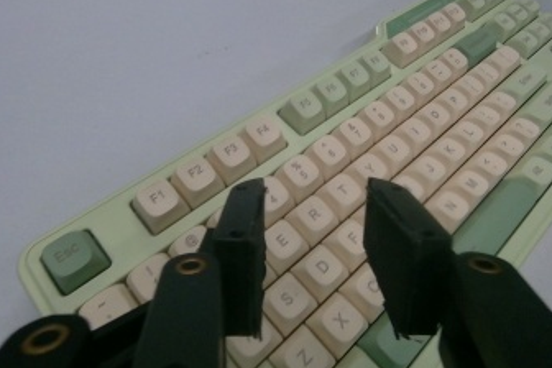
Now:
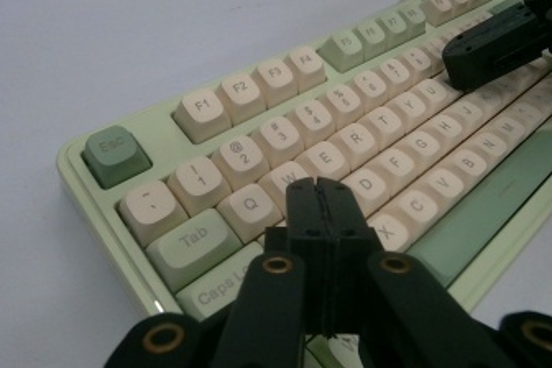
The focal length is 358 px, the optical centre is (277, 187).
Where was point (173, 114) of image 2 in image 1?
[131, 203]
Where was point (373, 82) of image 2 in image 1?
[332, 148]
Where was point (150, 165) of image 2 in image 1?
[109, 263]
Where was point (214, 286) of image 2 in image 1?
out of view
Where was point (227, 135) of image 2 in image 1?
[184, 223]
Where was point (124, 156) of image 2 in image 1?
[79, 264]
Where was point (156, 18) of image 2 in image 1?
[124, 75]
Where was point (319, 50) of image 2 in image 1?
[280, 111]
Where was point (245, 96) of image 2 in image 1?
[200, 180]
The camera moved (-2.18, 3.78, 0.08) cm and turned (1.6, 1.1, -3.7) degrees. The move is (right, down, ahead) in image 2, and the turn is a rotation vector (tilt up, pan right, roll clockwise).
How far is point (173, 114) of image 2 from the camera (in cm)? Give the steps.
Same point in image 1: (131, 203)
Lens distortion: small
With the camera's turn undone = (131, 203) rotated by (-1.6, -1.1, 3.7) degrees = (122, 203)
Shift in y = 203 - 114 = 89 px
Pixels from centre = 203 - 187 = 16 px
Depth = (focal length * move down - pixels from centre * move ahead) / shift = (358 * 3.78 - 16 * 0.08) / 89 = (1353.24 - 1.28) / 89 = 1351.96 / 89 = 15.2 cm
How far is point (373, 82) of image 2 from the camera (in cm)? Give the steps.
Same point in image 1: (332, 148)
Lens distortion: small
With the camera's turn undone = (332, 148) rotated by (-1.6, -1.1, 3.7) degrees = (327, 162)
Shift in y = 162 - 82 = 80 px
Pixels from centre = 162 - 187 = -25 px
Depth = (focal length * move down - pixels from centre * move ahead) / shift = (358 * 3.78 - (-25) * 0.08) / 80 = (1353.24 - (-2)) / 80 = 1355.24 / 80 = 16.9 cm
